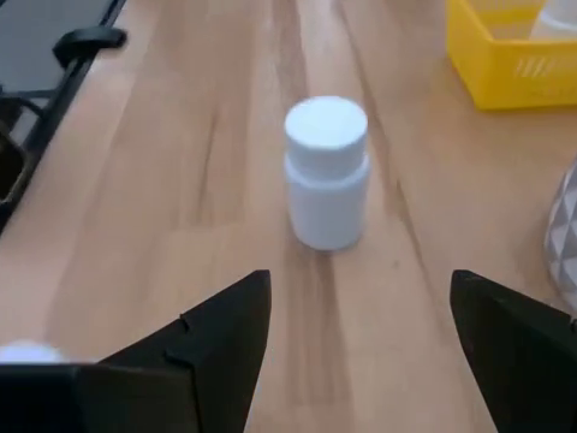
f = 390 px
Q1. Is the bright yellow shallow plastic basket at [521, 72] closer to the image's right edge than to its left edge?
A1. Yes

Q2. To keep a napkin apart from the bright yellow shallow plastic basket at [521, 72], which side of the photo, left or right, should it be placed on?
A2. Left

